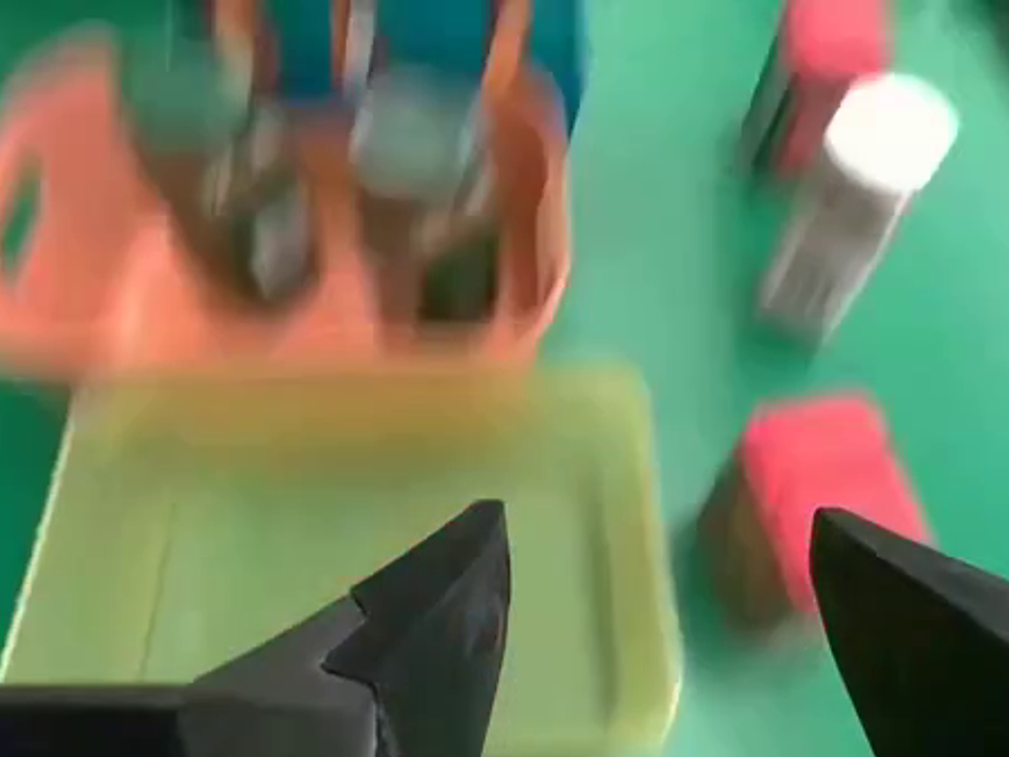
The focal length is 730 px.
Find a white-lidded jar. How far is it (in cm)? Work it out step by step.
Position in the image: (891, 133)
Edges: (807, 177), (895, 228)
Apparent span = √((895 − 807)² + (228 − 177)²) = 102 px
Physical span ≈ 4.0 cm
Distance from the camera = focal length × physical span ÷ apparent span = 730 × 4.0 ÷ 102 = 28.6 cm
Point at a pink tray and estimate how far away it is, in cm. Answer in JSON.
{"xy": [102, 311], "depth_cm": 31.4}
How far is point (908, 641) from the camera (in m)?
0.08
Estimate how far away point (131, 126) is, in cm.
24.7
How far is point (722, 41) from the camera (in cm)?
49.2
